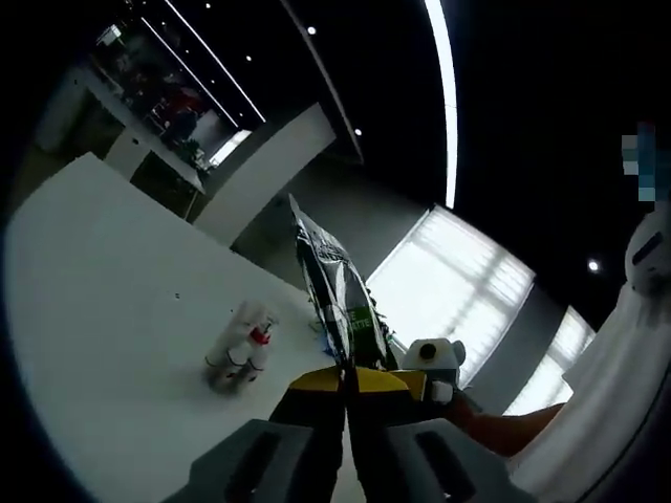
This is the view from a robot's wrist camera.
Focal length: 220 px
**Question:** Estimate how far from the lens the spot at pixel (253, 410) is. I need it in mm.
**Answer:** 322

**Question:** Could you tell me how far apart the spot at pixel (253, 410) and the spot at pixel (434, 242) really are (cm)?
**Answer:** 275.4

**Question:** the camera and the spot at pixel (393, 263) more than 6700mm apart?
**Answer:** no

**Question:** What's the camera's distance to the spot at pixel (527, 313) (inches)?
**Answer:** 76.5

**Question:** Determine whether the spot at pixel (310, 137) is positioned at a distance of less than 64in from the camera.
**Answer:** no

